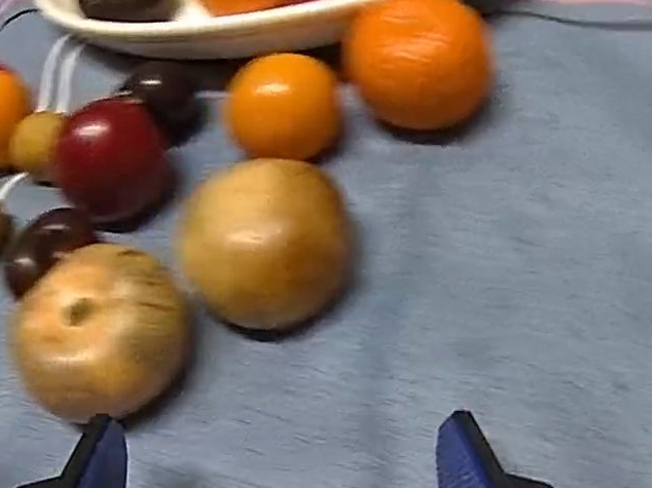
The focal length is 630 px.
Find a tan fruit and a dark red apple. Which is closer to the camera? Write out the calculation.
Tan fruit: at (101, 333), depth ≈ 13.8 cm
Dark red apple: at (113, 171), depth ≈ 18.3 cm
Depths: 13.8 < 18.3
Answer: tan fruit
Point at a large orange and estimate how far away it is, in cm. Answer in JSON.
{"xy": [415, 50], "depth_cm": 17.6}
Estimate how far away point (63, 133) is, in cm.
18.6
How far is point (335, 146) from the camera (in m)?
0.201
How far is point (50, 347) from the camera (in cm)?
13.9
